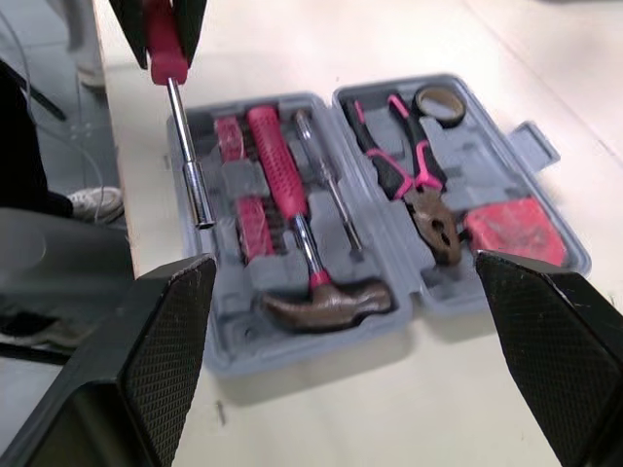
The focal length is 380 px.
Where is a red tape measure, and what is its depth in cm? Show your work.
Pixel: (516, 229)
Edge pixels: (464, 216), (559, 234)
Apparent size = sqrt((559 - 464)^2 + (234 - 216)^2) = 97 px
True size: about 5.9 cm
Distance from the camera = focal length * true size / apparent size = 380 * 5.9 / 97 = 23.1 cm
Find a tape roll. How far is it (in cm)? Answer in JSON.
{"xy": [435, 100], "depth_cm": 31.9}
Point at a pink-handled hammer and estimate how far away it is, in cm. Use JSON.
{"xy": [293, 204], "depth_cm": 25.1}
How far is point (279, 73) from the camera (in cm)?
33.9
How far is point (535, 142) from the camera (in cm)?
27.5
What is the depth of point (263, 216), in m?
0.247
